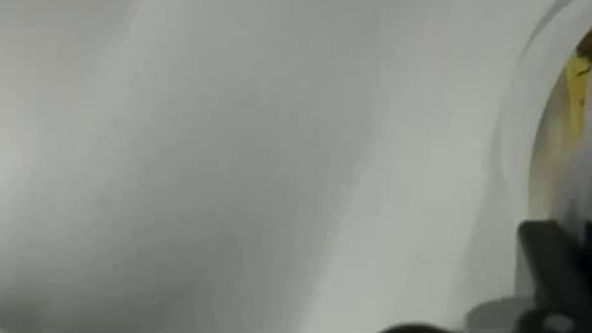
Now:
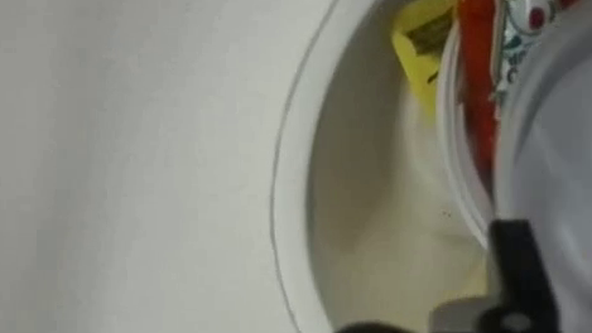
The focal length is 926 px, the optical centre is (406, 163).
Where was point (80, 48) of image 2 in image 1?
[370, 32]
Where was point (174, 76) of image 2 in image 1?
[420, 56]
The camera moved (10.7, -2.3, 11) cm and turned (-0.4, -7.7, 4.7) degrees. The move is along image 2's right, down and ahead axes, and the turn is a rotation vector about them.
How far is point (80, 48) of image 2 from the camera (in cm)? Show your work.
Same point in image 1: (370, 32)
Lens distortion: small
Without the rotation = (370, 32) rotated by (0.4, 7.7, -4.7) degrees = (484, 23)
Parallax in x = 484 − 80 = 404 px
Pixels from centre = 484 − 406 = 78 px
Depth = (focal length × move right − pixels from centre × move ahead) / parallax = (926 × 10.7 − 78 × 11) / 404 = (9908.2 − 858) / 404 = 9050.2 / 404 = 22.4 cm
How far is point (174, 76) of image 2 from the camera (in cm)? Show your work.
Same point in image 1: (420, 56)
Lens distortion: small
Without the rotation = (420, 56) rotated by (0.4, 7.7, -4.7) degrees = (536, 42)
Parallax in x = 536 − 174 = 362 px
Pixels from centre = 536 − 406 = 130 px
Depth = (focal length × move right − pixels from centre × move ahead) / parallax = (926 × 10.7 − 130 × 11) / 362 = (9908.2 − 1430) / 362 = 8478.2 / 362 = 23.4 cm
